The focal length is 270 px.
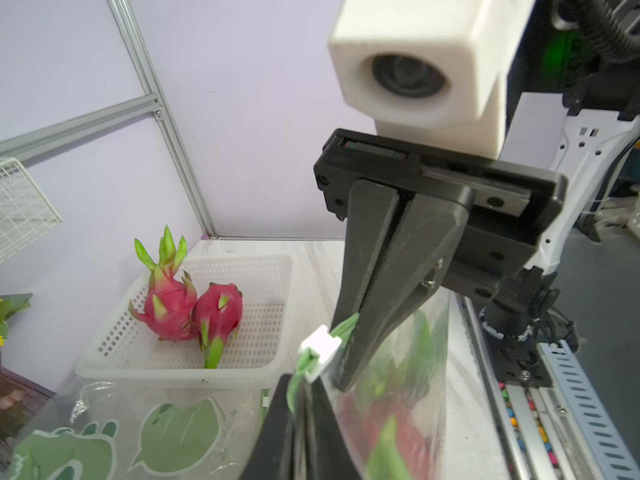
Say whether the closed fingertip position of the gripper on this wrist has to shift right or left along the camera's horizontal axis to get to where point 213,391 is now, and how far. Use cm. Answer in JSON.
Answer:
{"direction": "left", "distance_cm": 16.0}

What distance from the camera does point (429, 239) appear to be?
0.11 m

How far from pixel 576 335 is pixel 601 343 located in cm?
3.3

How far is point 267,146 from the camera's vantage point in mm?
712

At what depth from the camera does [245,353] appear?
51.3cm

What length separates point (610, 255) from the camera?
2.029ft

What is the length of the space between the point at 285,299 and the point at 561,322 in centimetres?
51.1

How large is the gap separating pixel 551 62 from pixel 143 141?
0.77 meters

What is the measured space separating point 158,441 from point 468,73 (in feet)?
1.46

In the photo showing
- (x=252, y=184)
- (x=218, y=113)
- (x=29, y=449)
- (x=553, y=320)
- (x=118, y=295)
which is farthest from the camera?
(x=252, y=184)

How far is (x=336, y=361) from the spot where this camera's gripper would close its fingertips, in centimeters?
1.9

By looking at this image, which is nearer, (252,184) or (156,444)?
(156,444)

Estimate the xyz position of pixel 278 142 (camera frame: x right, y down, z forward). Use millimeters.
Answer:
(-113, -241, 699)

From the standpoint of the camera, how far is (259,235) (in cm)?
89.1

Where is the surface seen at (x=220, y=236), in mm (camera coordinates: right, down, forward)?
(-352, -13, 920)

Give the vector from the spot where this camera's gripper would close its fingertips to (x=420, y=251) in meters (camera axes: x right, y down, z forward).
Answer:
(0.045, -0.045, 0.013)

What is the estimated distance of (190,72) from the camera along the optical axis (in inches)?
24.90

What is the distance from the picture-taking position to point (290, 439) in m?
0.07

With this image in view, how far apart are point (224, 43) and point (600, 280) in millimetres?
913

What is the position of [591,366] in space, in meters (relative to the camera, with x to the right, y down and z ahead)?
(0.419, 0.184, 0.448)

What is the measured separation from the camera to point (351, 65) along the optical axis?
0.06 m

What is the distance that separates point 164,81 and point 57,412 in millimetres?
672

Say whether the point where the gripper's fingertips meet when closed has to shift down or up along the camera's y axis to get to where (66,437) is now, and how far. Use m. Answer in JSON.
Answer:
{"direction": "down", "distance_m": 0.192}

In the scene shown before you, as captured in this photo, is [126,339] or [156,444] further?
[126,339]

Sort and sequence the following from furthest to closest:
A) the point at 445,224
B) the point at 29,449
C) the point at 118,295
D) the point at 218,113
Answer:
1. the point at 218,113
2. the point at 118,295
3. the point at 29,449
4. the point at 445,224

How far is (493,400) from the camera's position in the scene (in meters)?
0.42
